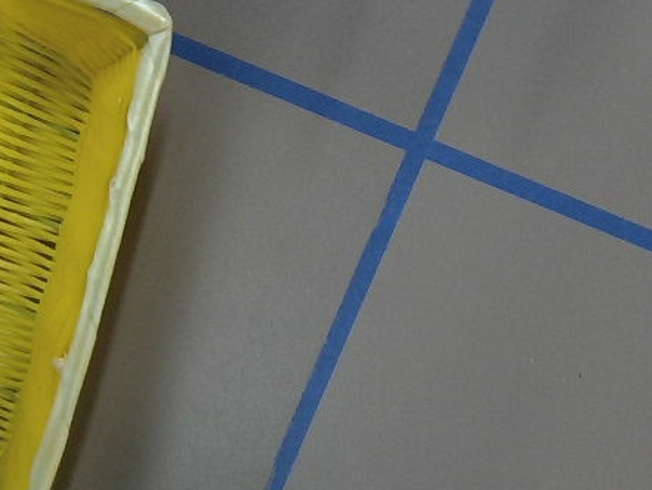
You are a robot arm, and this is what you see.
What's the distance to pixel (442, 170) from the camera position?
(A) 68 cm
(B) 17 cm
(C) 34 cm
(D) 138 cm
C

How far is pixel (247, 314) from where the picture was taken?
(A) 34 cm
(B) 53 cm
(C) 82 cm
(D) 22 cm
A

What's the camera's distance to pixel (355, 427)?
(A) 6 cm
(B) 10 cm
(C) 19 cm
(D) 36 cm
D

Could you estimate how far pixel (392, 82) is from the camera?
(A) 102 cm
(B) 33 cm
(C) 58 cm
B

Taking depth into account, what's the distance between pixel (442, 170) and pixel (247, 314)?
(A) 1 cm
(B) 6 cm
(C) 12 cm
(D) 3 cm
C

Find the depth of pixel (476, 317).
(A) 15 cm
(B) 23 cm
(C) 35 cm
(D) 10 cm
C

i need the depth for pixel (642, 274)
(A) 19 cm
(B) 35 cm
B

